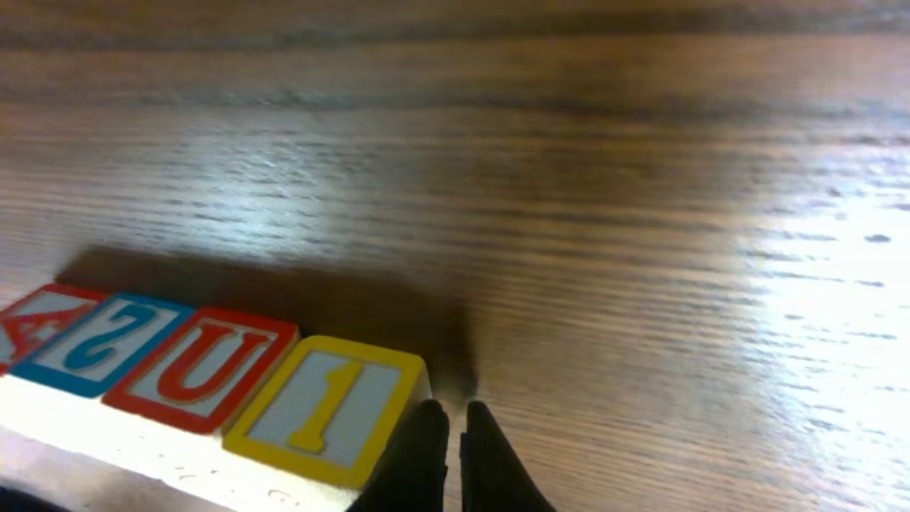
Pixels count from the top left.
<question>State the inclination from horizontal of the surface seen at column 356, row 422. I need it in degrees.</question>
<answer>86</answer>
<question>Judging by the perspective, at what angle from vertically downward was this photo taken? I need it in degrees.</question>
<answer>40</answer>
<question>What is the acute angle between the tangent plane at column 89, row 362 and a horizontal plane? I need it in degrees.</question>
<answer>87</answer>
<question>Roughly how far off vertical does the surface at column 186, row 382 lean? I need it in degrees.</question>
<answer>2</answer>
